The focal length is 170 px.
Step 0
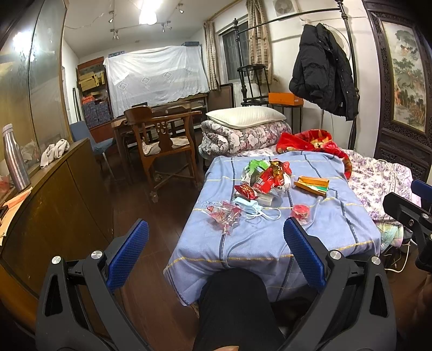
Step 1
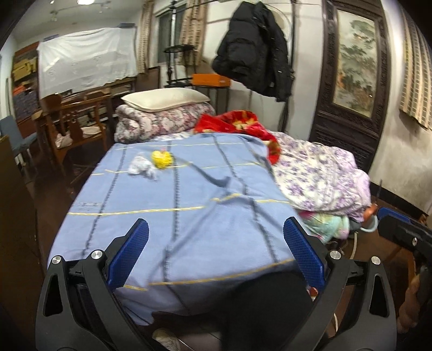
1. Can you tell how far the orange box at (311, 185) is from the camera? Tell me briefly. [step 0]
Estimated at 0.44 m.
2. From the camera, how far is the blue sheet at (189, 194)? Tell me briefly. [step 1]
Estimated at 0.34 m.
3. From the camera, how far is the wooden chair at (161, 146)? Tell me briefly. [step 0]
Its depth is about 1.19 m.
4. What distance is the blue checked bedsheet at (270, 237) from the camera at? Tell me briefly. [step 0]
About 0.32 m from the camera.
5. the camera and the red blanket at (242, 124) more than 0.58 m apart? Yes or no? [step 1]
yes
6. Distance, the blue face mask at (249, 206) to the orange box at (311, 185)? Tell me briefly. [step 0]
Roughly 0.21 m.
